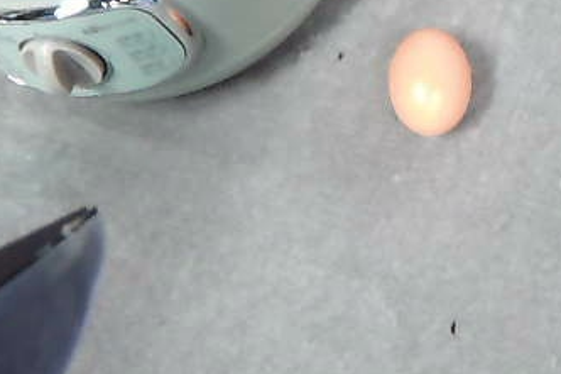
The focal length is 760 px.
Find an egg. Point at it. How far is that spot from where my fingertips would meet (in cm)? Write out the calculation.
Where the fingertips would meet: at (381, 227), depth ≈ 13.4 cm
Egg: at (430, 75), depth ≈ 37.7 cm
Ahead = object depth − fingertip depth = 37.7 − 13.4 = 24.3 cm
Right of the fingertips ≈ 2.4 cm
Down from the fingertips ≈ -2.9 cm
Distance = √(ahead² + right² + down²) = √(24.3² + 2.4² + (-2.9)²) = 24.6 cm
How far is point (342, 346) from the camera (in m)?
0.364
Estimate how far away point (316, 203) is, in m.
0.400
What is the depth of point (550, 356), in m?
0.342
